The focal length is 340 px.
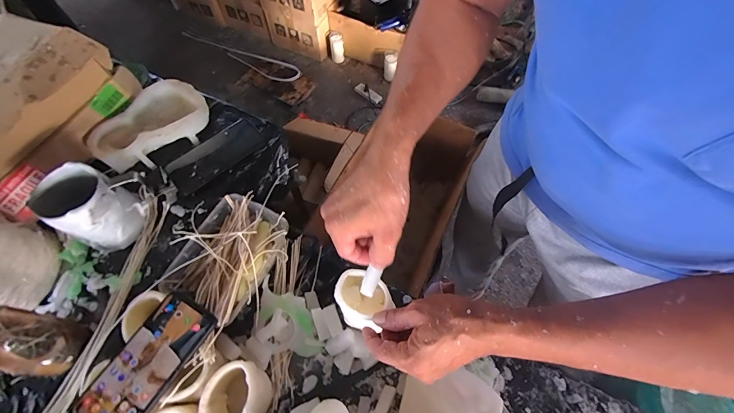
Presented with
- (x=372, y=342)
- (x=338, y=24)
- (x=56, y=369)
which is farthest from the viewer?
(x=338, y=24)

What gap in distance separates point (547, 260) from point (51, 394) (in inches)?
25.85

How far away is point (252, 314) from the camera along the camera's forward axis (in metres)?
0.50

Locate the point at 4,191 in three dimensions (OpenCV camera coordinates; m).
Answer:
(-0.508, -0.021, 0.479)

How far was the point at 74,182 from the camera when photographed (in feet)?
1.52

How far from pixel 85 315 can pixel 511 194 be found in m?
0.59

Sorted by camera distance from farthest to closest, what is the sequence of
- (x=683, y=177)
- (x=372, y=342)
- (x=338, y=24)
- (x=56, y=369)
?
1. (x=338, y=24)
2. (x=56, y=369)
3. (x=372, y=342)
4. (x=683, y=177)

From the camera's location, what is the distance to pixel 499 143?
0.51 m

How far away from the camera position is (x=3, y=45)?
0.53 meters

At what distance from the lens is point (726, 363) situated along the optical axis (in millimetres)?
235

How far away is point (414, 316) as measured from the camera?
13.71 inches

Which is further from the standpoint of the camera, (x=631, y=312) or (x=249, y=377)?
(x=249, y=377)

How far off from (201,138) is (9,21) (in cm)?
32.0

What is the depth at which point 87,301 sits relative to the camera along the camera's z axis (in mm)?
467

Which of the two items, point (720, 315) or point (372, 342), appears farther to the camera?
point (372, 342)

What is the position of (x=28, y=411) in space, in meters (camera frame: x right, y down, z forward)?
(-0.401, 0.242, 0.405)

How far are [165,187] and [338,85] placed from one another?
119.9 centimetres

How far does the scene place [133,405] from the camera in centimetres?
36.8

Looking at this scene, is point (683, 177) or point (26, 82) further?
point (26, 82)

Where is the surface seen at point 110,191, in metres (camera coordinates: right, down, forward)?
(-0.334, -0.019, 0.446)

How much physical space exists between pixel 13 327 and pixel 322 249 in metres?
0.37

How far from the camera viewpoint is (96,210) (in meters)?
0.43

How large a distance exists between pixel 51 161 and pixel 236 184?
0.27 meters
